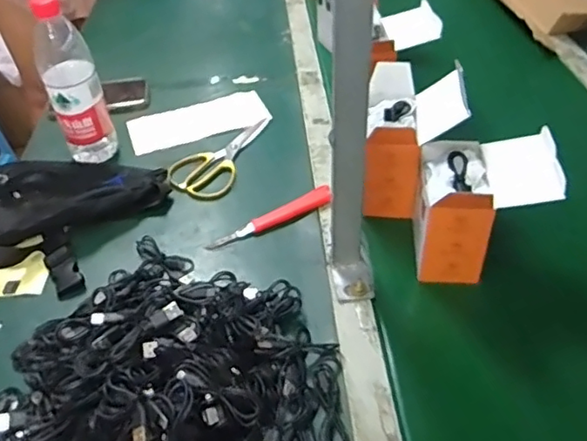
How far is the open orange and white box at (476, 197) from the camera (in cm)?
58.9
